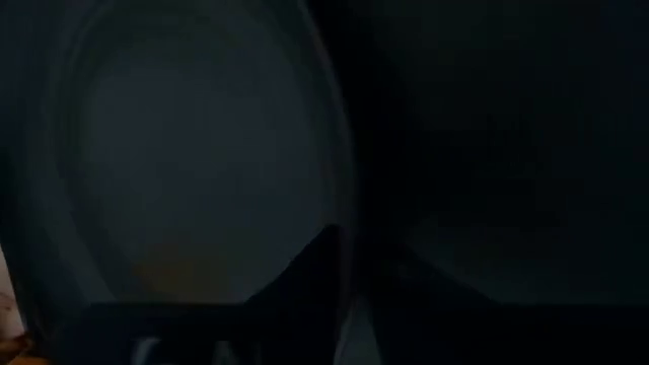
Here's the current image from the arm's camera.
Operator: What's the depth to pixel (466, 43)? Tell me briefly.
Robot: About 10.5cm.
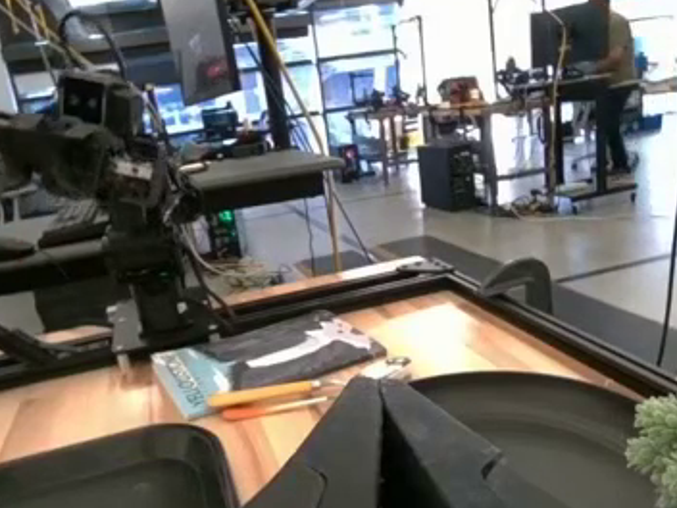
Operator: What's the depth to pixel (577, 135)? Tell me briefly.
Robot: About 518.2cm.
